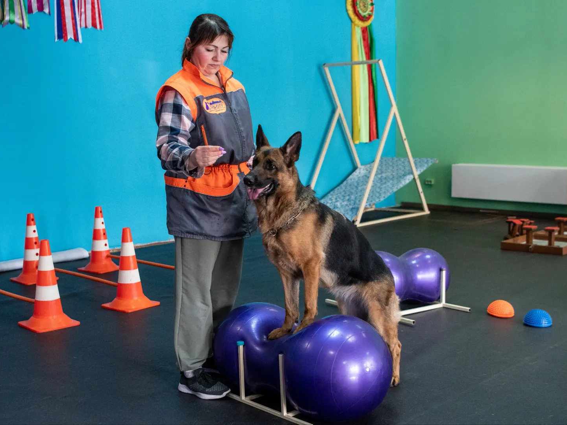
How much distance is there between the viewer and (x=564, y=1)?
7214 mm

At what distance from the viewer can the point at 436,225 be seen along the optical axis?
7.19m

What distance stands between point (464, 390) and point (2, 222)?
428cm

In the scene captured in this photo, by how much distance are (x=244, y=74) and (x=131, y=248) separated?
3.39m

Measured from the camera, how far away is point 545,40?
24.2ft

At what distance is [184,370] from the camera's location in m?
2.69

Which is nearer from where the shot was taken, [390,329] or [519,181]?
[390,329]

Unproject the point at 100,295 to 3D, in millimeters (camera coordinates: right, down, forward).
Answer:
(-1308, 593, 4527)

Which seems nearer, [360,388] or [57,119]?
[360,388]

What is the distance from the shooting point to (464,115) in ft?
26.8

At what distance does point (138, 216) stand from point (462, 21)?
4742mm

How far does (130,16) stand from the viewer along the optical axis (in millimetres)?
6099

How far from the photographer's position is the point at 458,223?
24.0 feet

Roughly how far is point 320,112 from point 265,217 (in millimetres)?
5578

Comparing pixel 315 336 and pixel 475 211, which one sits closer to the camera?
pixel 315 336

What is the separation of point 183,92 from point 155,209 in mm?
4302

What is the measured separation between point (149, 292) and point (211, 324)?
1.96 meters

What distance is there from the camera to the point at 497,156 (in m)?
7.95

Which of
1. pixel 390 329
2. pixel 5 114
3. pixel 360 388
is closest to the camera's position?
pixel 360 388

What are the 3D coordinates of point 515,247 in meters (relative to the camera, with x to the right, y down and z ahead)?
(2.07, 0.31, 5.71)

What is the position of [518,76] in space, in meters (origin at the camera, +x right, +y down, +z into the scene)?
(2.81, -1.63, 7.65)

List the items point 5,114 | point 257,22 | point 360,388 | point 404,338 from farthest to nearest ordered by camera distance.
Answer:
point 257,22, point 5,114, point 404,338, point 360,388

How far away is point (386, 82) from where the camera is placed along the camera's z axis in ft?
23.8
